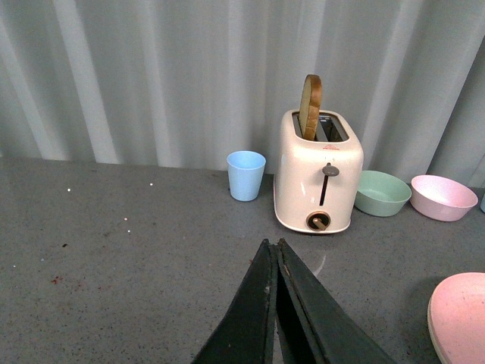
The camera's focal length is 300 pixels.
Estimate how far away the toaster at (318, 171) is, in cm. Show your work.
Actual size ≈ 13.3 cm
Endpoints: (277, 166), (359, 177)
Size in the image = √((359 − 277)² + (177 − 166)²) = 83 px
Distance = focal length × actual size / size in the image = 300 × 13.3 / 83 = 48.1 cm
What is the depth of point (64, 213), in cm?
56.7
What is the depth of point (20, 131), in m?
0.738
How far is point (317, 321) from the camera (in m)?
0.064
